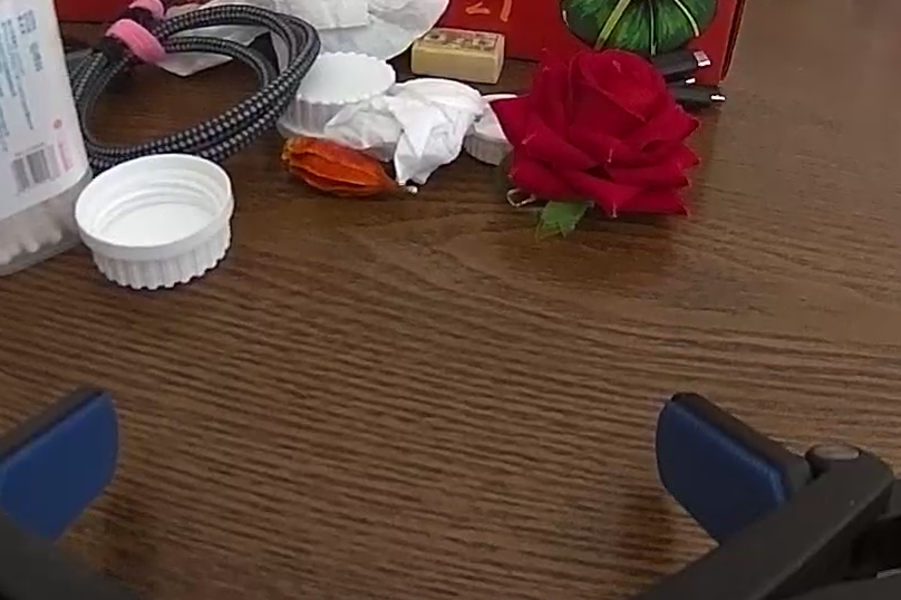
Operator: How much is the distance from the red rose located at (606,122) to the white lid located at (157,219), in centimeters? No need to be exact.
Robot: 12
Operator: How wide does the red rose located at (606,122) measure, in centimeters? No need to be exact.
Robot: 5
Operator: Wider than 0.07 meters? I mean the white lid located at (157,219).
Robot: No
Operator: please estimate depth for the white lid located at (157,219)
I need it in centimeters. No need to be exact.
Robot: 20
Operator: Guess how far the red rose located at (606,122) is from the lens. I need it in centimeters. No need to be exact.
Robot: 21
